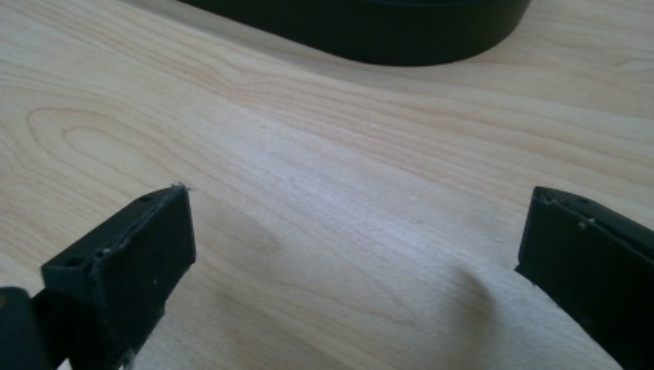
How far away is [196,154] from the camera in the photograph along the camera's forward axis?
0.130 m

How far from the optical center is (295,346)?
0.313 ft

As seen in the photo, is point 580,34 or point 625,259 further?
point 580,34

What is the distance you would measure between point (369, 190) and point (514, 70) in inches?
3.80

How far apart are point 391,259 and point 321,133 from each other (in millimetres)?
57

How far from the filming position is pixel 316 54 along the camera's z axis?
6.30 inches

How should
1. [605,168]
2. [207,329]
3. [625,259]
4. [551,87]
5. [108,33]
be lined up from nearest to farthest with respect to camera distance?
1. [625,259]
2. [207,329]
3. [605,168]
4. [551,87]
5. [108,33]

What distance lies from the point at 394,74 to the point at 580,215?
4.07 inches

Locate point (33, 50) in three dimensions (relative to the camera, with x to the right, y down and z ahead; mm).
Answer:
(-143, -66, 163)

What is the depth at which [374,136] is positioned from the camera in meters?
0.135

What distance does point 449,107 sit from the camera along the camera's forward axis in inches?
5.63

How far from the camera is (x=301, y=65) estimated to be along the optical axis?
0.156 m

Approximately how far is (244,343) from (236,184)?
54 millimetres

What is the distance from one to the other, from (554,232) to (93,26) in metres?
0.218

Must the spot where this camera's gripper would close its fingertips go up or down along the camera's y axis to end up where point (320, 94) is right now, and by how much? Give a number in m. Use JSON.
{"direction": "up", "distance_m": 0.046}

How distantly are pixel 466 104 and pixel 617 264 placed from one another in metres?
0.096

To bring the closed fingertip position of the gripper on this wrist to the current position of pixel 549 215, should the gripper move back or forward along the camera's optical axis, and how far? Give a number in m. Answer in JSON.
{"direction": "back", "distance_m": 0.036}

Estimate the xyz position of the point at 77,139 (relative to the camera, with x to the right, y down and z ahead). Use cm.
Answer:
(-10.0, -1.8, 13.4)

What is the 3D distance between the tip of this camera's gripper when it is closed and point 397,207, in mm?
17

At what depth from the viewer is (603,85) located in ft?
0.492

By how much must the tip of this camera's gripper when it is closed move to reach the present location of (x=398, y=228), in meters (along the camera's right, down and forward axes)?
(0.016, 0.009, 0.002)

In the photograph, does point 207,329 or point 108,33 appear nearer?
point 207,329

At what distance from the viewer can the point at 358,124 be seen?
5.43 inches

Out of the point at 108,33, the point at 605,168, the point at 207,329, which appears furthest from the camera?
the point at 108,33

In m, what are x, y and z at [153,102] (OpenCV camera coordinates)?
(-0.075, -0.036, 0.144)

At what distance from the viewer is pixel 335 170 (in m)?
0.126

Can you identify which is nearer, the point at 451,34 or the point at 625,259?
the point at 625,259
